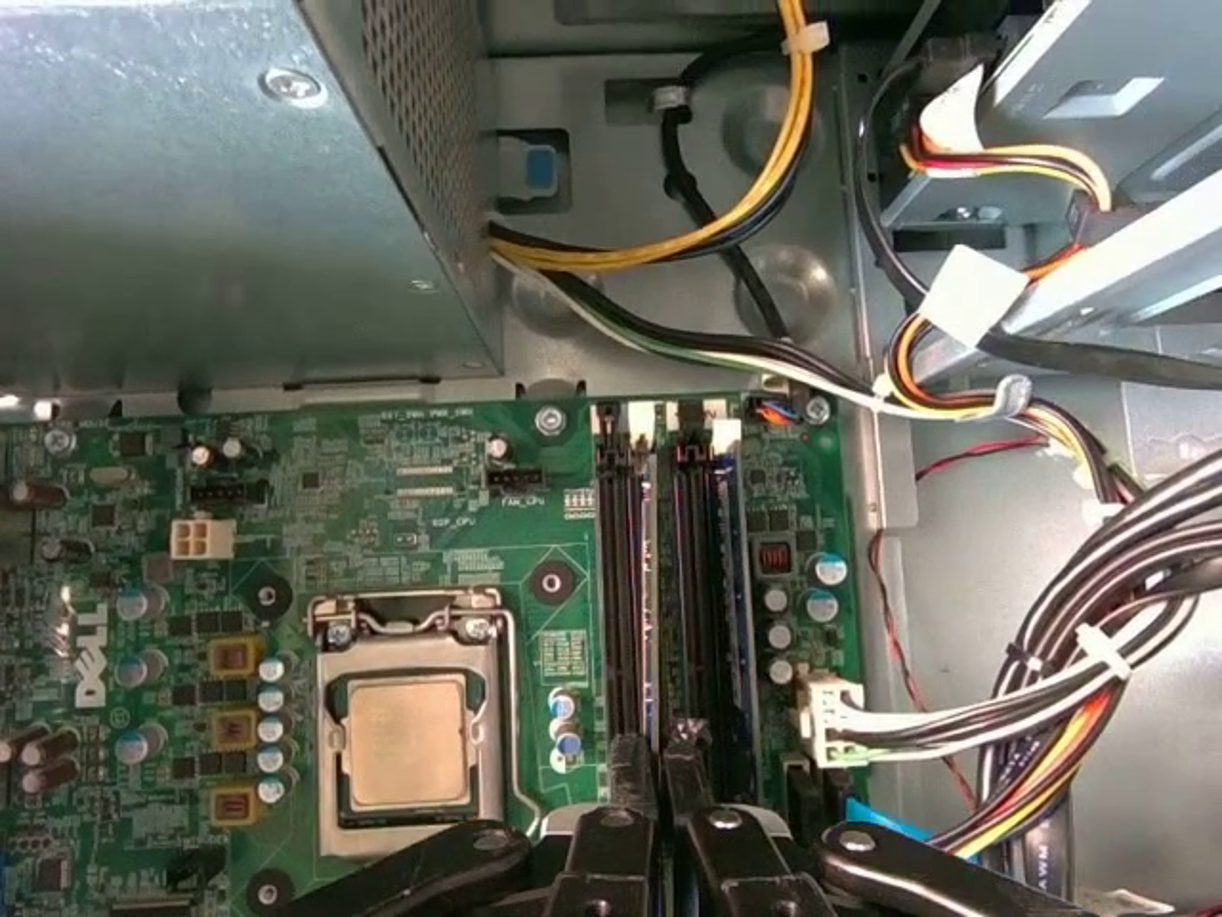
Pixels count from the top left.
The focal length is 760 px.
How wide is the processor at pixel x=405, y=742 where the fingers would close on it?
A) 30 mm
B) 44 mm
A

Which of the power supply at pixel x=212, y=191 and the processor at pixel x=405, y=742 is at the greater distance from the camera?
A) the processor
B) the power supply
A

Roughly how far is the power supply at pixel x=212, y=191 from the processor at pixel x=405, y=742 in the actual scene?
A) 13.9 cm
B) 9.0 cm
A

